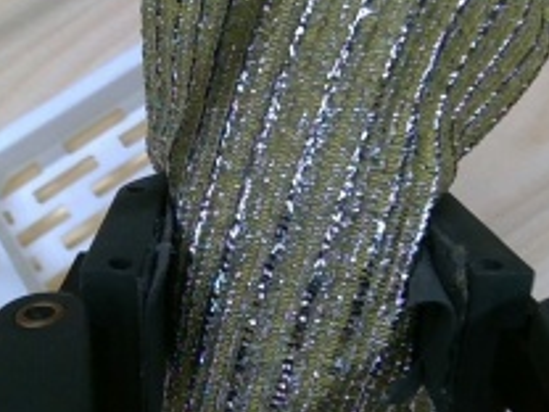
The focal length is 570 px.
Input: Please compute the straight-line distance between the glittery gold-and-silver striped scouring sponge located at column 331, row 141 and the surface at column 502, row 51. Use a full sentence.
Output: Measured point to point, the glittery gold-and-silver striped scouring sponge located at column 331, row 141 and the surface at column 502, row 51 are 2.8 centimetres apart.
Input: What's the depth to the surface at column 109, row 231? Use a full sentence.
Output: The estimated depth of the surface at column 109, row 231 from the camera is 8.2 centimetres.
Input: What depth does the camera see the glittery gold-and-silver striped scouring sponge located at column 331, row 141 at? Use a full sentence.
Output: The camera sees the glittery gold-and-silver striped scouring sponge located at column 331, row 141 at a depth of 8.1 centimetres.
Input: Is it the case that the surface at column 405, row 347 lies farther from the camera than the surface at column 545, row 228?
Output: No.
